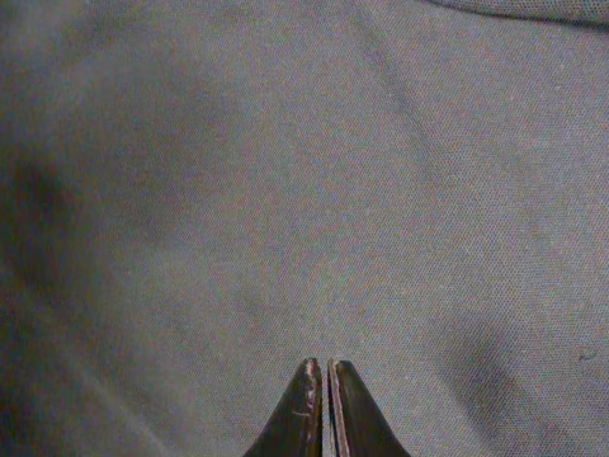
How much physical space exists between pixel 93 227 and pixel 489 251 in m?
0.157

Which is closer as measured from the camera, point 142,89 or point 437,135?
point 437,135

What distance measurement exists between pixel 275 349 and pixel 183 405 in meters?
0.047

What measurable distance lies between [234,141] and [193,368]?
9.1 centimetres

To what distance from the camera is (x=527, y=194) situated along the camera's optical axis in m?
0.132

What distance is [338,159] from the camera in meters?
0.149

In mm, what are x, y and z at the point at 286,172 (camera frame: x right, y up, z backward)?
(-7, 21, -154)

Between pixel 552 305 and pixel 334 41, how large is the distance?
0.119 m

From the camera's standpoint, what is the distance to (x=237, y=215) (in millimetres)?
160

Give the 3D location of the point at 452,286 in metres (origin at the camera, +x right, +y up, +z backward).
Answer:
(0.051, -0.020, -0.140)

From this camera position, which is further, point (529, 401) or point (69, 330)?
point (69, 330)

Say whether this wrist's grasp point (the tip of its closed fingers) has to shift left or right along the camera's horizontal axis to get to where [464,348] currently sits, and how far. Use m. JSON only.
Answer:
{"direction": "right", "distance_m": 0.049}

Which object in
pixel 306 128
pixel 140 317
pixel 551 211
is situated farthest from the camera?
pixel 140 317

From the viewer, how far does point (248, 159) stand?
158mm

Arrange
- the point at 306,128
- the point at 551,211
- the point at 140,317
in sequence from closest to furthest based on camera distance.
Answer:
the point at 551,211 < the point at 306,128 < the point at 140,317

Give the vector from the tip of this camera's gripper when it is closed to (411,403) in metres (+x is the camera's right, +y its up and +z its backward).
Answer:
(0.032, -0.028, -0.050)

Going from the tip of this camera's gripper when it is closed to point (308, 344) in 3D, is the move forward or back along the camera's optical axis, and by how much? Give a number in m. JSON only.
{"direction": "forward", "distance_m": 0.059}

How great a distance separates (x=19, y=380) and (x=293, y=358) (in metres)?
0.128

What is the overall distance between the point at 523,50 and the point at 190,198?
0.131 meters

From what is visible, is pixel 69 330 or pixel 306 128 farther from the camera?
pixel 69 330

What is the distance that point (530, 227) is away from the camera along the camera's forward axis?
132 mm

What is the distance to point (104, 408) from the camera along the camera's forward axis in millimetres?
179

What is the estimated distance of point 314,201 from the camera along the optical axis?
0.499ft

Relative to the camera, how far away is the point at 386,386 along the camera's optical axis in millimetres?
147

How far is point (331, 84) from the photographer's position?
5.86 inches

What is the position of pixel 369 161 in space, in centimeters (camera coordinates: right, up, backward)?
(2.4, 2.4, -14.6)

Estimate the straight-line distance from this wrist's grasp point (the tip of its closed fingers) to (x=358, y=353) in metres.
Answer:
0.057
